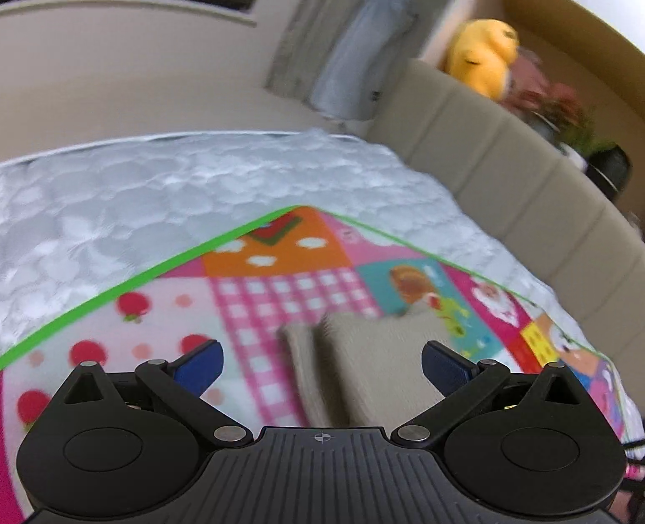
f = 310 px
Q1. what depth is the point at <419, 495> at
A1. 0.042 m.

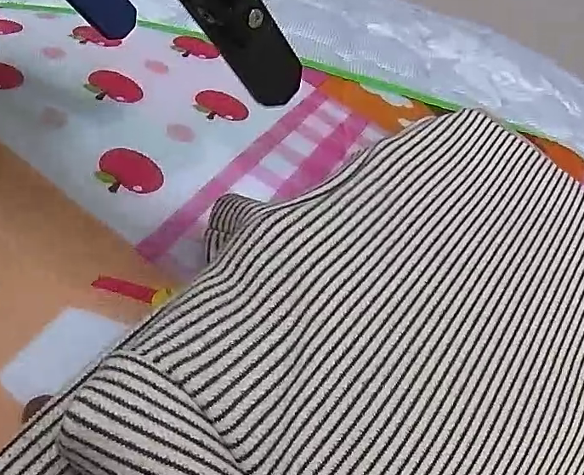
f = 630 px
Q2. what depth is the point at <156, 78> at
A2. 0.350 m.

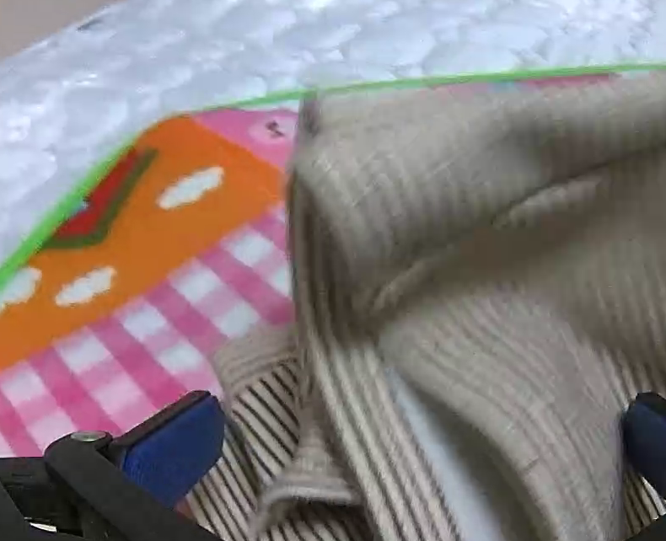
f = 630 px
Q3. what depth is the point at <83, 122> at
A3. 0.406 m.

